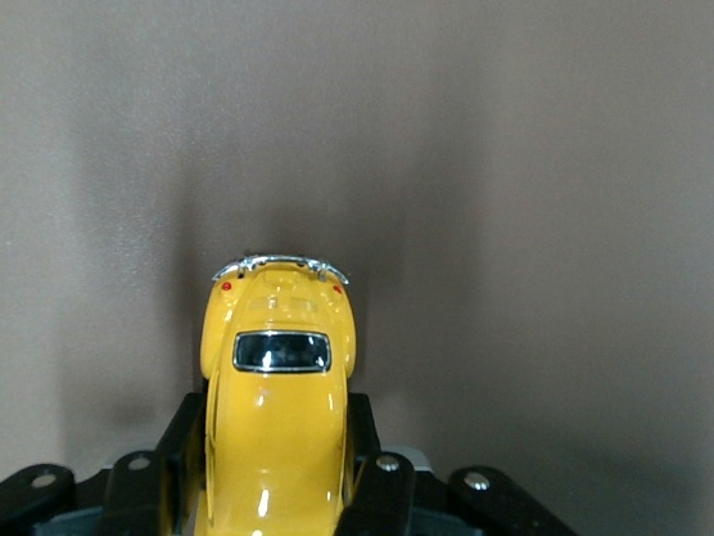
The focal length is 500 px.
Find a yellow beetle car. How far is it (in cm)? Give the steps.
Position in the image: (278, 357)
Edge pixels: (208, 394), (345, 398)
Size in the image = √((345 - 208)² + (398 - 394)²) = 137 px
True size ≈ 3.7 cm
Depth = focal length · true size / size in the image = 500 · 3.7 / 137 = 13.5 cm
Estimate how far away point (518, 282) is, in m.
0.16
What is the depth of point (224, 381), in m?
0.13
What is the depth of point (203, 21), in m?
0.14
